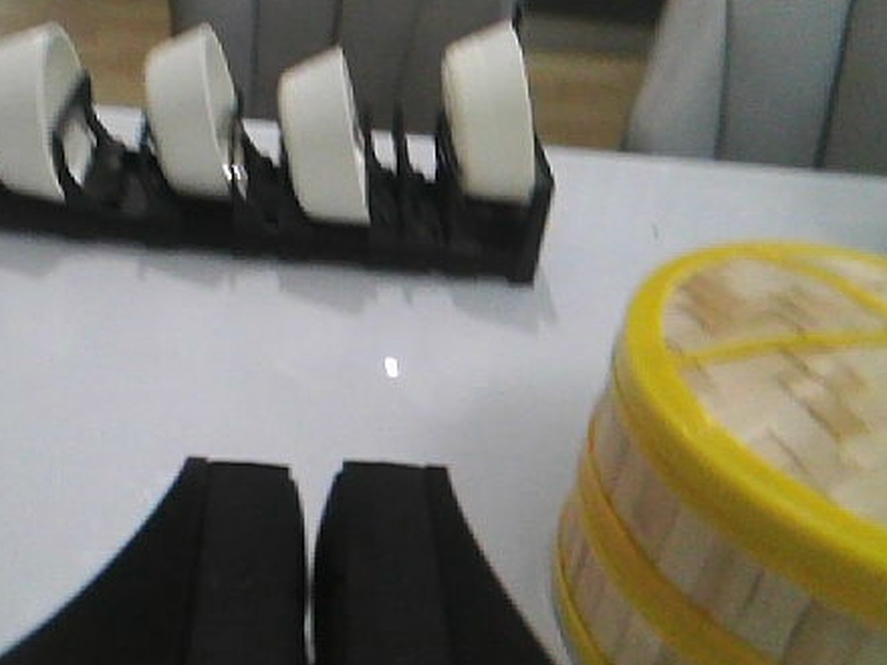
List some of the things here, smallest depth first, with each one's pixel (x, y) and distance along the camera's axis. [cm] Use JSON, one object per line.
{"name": "white cup", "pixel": [317, 109], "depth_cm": 66.0}
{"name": "white cup", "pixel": [486, 95], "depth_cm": 66.1}
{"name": "white cup", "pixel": [192, 99], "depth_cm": 66.6}

